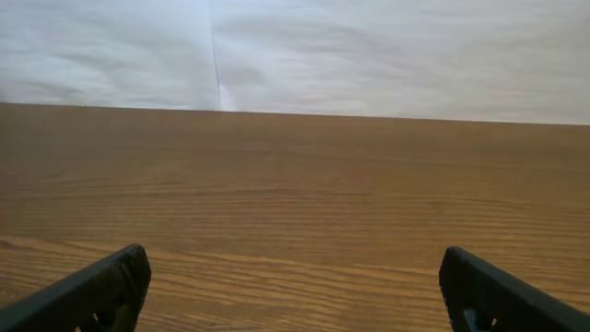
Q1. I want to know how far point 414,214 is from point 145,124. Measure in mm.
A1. about 533 mm

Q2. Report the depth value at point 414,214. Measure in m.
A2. about 0.377 m

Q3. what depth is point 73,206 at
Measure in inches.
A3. about 15.6 in

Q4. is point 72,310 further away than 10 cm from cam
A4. no

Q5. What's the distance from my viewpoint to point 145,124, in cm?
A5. about 61.3 cm

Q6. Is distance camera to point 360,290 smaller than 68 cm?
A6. yes

